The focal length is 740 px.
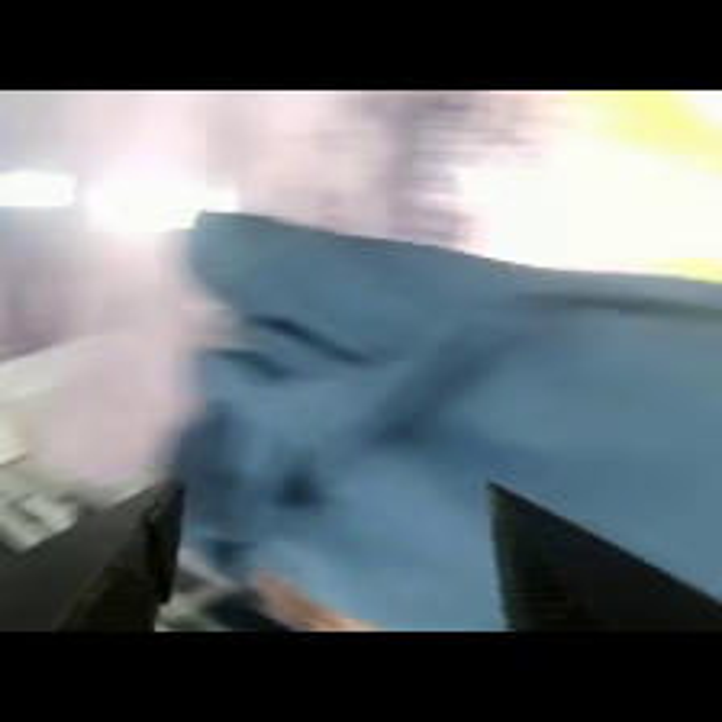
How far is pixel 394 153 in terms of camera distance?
10.96 inches

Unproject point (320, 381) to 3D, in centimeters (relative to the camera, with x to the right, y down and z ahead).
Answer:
(0.4, -0.9, 35.8)

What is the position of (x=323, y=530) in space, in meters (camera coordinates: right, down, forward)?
(0.006, 0.070, 0.401)

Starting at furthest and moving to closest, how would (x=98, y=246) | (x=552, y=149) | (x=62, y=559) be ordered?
(x=98, y=246) → (x=552, y=149) → (x=62, y=559)

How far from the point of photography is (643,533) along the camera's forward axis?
0.266 metres

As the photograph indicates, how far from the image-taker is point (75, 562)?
5.45 inches

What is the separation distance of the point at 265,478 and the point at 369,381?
0.116m

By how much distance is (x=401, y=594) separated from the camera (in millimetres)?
376

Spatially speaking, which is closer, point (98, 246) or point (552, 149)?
point (552, 149)

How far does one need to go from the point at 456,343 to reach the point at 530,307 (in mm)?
37

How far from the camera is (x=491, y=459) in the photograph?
0.992 feet

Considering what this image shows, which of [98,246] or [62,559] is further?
[98,246]

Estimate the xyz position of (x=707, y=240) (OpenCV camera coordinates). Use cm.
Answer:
(11.4, -4.7, 21.5)

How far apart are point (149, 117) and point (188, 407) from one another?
169mm

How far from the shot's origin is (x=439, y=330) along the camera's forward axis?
29.6 cm

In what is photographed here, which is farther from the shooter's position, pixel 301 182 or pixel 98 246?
pixel 98 246

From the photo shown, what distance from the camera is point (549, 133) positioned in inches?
9.23

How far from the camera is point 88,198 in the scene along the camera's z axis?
1.472 ft

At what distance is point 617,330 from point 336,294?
12.6cm

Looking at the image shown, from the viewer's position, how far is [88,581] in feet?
0.454

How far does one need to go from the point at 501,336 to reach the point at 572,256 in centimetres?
4.3

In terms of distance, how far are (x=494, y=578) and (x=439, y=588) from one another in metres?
0.035

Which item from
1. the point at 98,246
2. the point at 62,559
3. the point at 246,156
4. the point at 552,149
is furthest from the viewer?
the point at 98,246
